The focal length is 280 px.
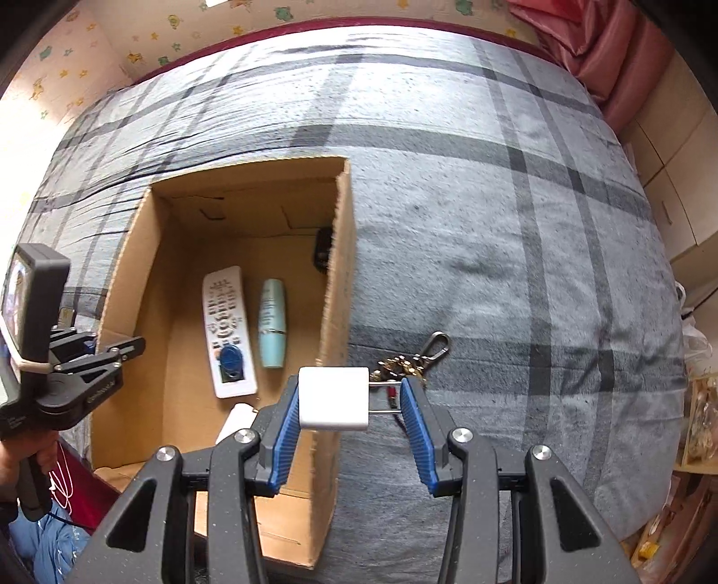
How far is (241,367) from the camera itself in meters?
0.246

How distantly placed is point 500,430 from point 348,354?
6.71 inches

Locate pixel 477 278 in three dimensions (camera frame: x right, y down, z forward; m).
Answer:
(0.132, -0.035, 0.274)

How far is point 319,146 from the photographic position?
13.30 inches

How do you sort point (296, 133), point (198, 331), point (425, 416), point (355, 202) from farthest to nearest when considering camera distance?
point (296, 133), point (355, 202), point (198, 331), point (425, 416)

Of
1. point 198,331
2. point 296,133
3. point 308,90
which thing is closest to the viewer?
point 198,331

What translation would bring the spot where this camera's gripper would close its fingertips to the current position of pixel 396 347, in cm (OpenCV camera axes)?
(4.0, -0.3, 13.1)

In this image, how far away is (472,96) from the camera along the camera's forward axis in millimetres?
356

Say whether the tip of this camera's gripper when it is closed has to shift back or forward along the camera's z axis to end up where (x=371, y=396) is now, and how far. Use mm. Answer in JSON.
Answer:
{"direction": "forward", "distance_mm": 121}

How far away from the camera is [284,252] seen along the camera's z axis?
0.296m

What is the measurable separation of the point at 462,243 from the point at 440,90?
0.336m

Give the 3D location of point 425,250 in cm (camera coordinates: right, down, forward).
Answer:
(7.6, -6.5, 28.4)

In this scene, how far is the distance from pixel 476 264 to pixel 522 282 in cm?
5.8

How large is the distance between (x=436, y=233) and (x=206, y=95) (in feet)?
2.074

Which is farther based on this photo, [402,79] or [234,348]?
[402,79]

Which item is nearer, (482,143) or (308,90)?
(482,143)

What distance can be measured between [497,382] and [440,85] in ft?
1.666

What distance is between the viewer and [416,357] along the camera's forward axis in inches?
10.10

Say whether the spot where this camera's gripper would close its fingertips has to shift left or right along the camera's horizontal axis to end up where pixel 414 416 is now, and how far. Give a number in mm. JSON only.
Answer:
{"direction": "right", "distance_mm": 20}

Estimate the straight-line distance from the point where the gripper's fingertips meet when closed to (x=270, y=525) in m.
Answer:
0.145

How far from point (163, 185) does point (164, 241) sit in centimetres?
6.4

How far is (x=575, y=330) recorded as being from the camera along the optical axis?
238 millimetres

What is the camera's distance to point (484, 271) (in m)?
0.275

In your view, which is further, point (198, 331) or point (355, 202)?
point (355, 202)

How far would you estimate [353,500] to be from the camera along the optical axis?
21.8cm

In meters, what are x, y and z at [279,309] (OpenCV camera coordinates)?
(-0.072, -0.002, 0.259)

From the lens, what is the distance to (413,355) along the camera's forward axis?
25.7 cm
